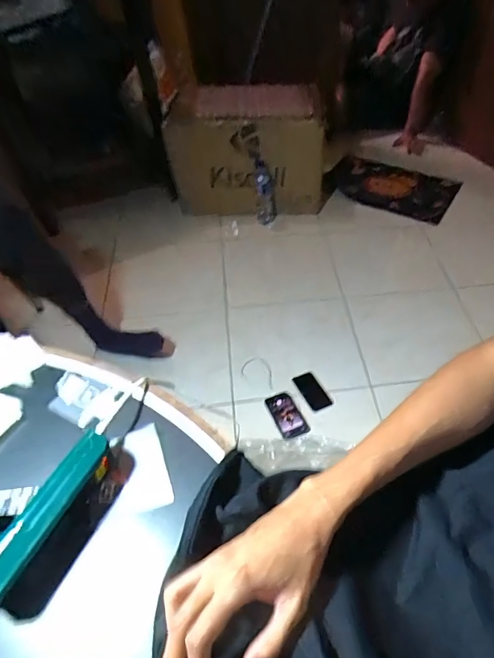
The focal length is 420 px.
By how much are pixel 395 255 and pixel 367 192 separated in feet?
0.997

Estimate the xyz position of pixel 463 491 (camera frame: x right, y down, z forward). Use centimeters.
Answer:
(21.1, 15.9, 35.4)

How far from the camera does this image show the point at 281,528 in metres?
0.323

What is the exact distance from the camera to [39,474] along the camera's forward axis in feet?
1.495

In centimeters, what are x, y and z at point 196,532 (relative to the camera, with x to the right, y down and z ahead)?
(-4.2, 18.3, 35.4)

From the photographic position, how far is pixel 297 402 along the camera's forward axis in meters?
1.156

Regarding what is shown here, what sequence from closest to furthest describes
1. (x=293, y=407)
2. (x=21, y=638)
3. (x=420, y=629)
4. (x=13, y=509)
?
(x=420, y=629) → (x=21, y=638) → (x=13, y=509) → (x=293, y=407)

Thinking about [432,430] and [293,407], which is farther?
[293,407]

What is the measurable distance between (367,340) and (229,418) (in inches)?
19.55

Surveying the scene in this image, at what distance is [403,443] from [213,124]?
5.115 feet

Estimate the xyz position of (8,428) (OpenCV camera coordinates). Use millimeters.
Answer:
(-250, 121, 502)

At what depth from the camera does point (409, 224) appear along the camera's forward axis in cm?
181.2

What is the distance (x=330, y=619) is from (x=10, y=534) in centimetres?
28.0

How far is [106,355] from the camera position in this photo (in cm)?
130.2

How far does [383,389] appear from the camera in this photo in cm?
115.9

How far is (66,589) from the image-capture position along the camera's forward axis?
370 millimetres

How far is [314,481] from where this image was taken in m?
0.356

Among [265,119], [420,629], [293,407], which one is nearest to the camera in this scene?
[420,629]

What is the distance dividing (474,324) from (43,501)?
137.3 cm

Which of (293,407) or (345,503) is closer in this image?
(345,503)

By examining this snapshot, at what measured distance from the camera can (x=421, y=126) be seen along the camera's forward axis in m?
2.276

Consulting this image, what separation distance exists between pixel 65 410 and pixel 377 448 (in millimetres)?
357

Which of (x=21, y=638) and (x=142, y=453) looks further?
(x=142, y=453)
